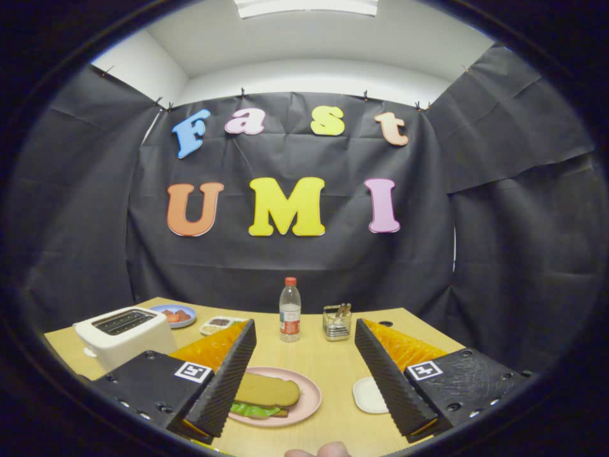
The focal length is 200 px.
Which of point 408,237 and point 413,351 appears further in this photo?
point 408,237

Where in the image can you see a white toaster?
[123,330]

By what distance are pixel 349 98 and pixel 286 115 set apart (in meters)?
0.444

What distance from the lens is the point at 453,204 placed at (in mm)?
898

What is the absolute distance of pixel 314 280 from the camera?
3.066ft

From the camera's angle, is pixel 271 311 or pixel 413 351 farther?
pixel 271 311

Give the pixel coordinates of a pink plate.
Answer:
[312,397]

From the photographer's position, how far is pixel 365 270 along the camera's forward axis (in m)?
0.951

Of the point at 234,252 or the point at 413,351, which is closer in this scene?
the point at 413,351

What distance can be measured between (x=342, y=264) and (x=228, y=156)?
0.866m

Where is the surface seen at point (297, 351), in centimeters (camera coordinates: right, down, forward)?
(-2.4, 39.1, 46.7)

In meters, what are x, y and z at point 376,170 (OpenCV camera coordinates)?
(0.378, -0.354, 0.995)

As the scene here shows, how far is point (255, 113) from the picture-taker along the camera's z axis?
0.990 metres

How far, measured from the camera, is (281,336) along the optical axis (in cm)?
53.4

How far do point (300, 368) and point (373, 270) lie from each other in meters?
0.688

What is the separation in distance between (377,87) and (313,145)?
825mm

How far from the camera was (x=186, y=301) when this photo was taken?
863mm

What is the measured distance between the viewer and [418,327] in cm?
54.3

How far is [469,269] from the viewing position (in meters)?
0.753
